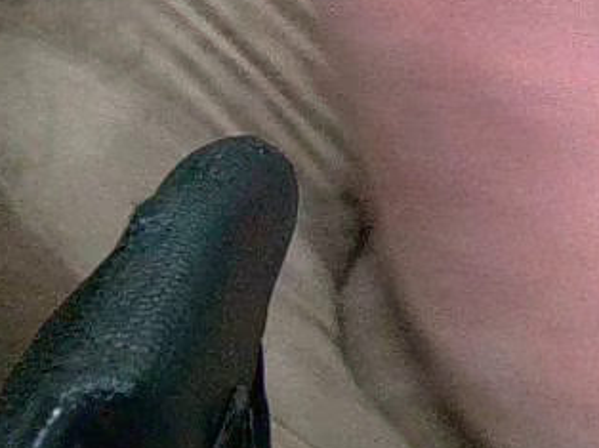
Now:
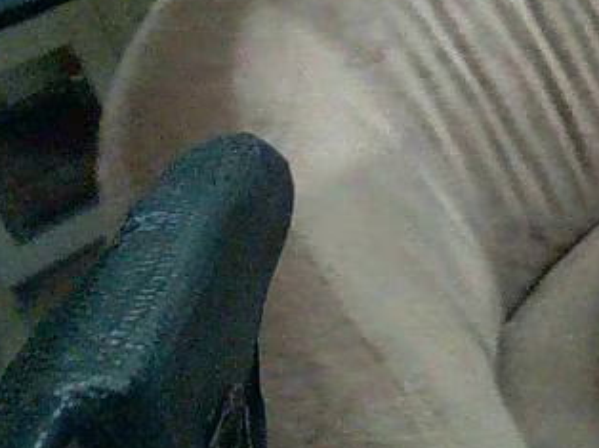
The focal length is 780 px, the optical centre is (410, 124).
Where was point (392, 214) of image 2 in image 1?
hidden
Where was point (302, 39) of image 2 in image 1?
[43, 62]
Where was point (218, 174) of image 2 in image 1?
on the gripper
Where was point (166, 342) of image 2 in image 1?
on the gripper
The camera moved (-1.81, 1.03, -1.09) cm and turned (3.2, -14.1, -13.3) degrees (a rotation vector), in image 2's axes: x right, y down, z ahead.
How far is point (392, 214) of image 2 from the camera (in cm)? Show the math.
In image 1: hidden, so can't triangulate
Depth ≈ 46.0 cm
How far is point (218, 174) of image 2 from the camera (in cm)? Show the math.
In image 1: it moves with the camera, so can't triangulate
Depth ≈ 8.9 cm
